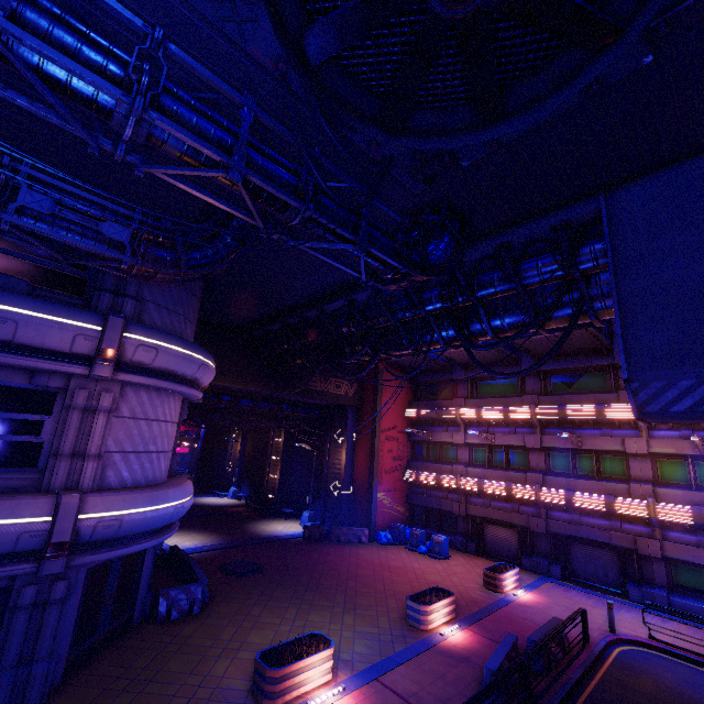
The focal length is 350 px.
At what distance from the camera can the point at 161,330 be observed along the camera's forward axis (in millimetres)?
10859

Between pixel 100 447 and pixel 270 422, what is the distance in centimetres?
1828

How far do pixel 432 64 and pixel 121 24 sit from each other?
504 cm

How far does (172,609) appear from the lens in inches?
488

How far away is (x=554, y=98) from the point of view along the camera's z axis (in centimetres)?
531

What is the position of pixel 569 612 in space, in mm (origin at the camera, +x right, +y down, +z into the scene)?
(9441, 11305, 15297)

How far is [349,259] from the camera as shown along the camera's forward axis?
12.4m

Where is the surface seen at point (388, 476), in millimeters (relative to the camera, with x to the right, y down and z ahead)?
(2756, 9338, 26328)

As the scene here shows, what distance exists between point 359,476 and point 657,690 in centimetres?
1788

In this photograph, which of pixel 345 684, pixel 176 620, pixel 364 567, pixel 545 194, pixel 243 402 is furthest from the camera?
pixel 243 402

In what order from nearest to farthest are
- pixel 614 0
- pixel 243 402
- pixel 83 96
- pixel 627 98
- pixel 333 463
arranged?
pixel 83 96
pixel 614 0
pixel 627 98
pixel 243 402
pixel 333 463

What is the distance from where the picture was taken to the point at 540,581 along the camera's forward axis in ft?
61.6

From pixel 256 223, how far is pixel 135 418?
797 centimetres

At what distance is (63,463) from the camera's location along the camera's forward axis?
29.7 ft

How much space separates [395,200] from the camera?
9297 mm

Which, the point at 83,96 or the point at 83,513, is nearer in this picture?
the point at 83,96

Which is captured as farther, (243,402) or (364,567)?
(243,402)

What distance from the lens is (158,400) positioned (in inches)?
453

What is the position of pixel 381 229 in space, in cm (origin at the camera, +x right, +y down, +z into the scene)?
(65, -272, 780)

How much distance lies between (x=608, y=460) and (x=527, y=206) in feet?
55.8

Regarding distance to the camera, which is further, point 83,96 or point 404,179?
point 404,179

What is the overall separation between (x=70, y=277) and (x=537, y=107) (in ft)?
39.7

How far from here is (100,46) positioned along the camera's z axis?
14.5ft
